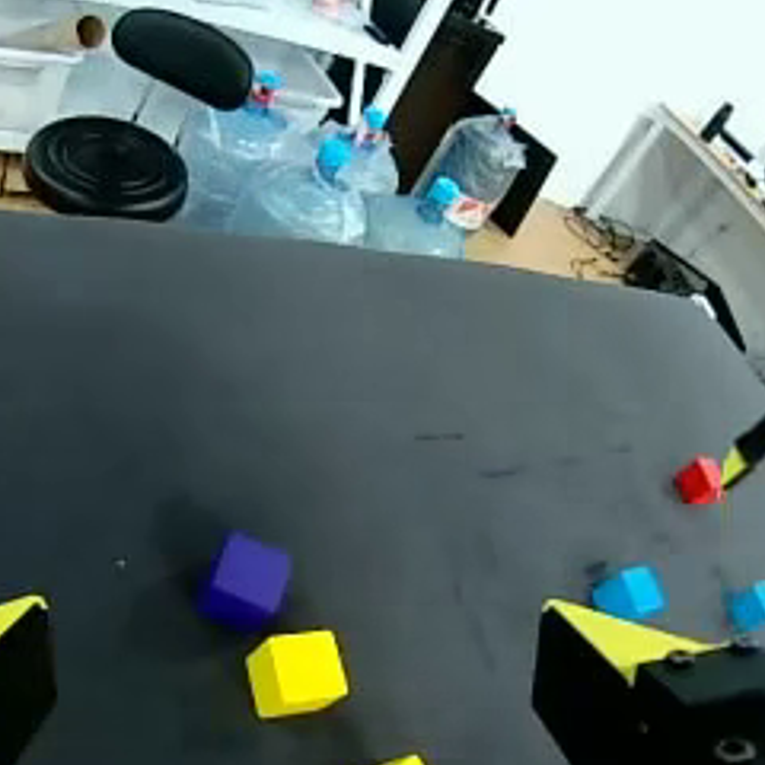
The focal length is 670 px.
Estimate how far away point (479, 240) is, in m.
2.222
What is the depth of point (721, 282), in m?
2.697
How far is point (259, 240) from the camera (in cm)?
48.8
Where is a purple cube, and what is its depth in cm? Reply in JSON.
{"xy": [253, 575], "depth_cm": 27.5}
